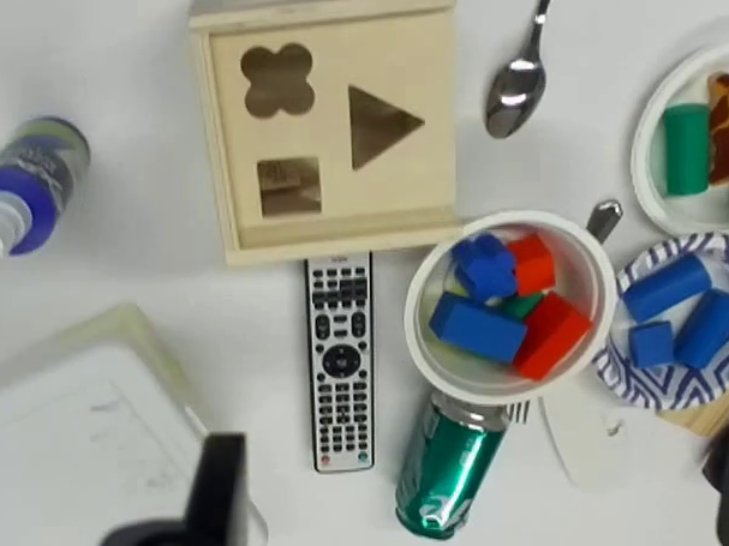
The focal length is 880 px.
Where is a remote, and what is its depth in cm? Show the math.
Location: (339, 275)
Opposite edges: (310, 363), (371, 362)
Span in pixels = √((371 − 310)² + (363 − 362)²) = 61 px
Physical span ≈ 4.8 cm
Distance from the camera = focal length × physical span / span in pixels = 880 × 4.8 / 61 = 69.2 cm
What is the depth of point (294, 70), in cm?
47.6
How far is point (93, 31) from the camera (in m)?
0.572
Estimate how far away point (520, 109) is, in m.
0.612
